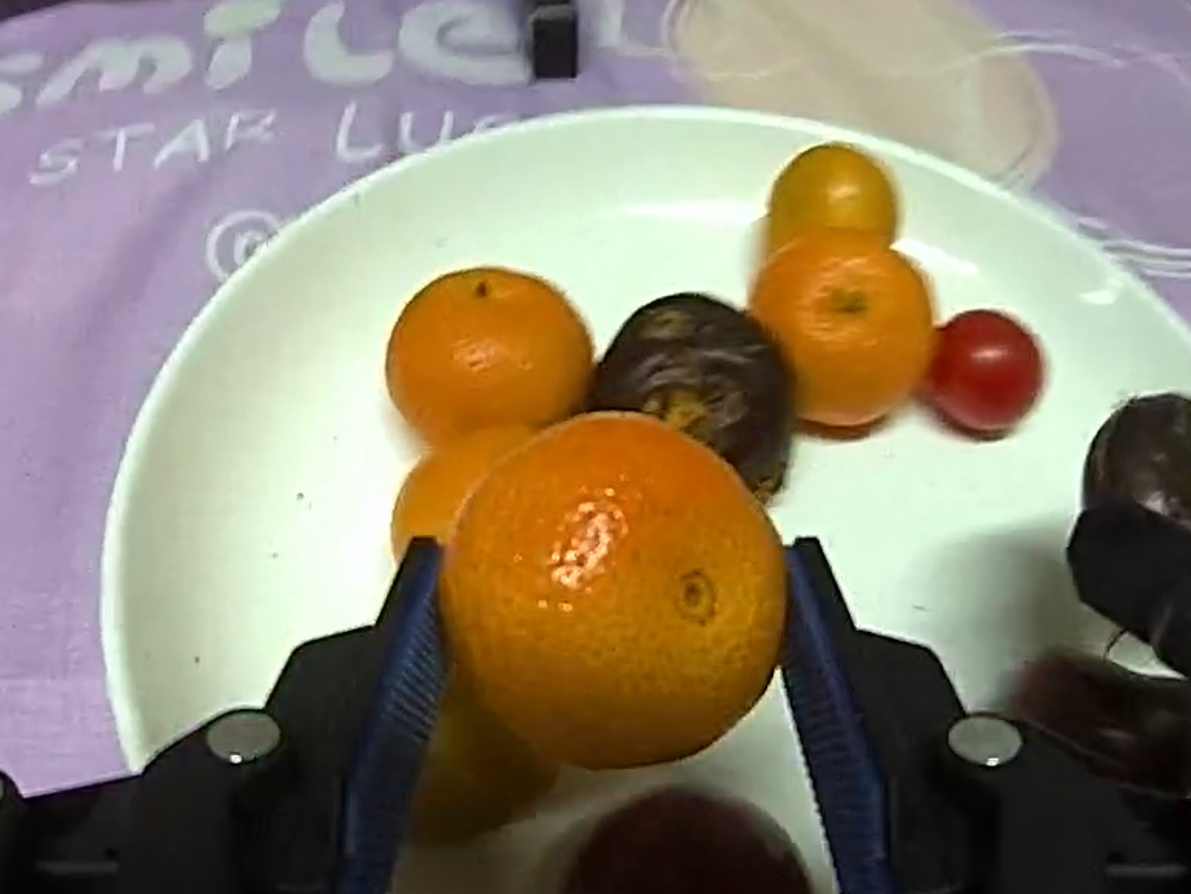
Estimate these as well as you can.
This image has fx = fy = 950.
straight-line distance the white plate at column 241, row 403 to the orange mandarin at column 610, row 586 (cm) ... 12
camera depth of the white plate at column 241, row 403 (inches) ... 8
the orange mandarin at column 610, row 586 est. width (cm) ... 4
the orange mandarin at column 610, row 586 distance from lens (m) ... 0.10
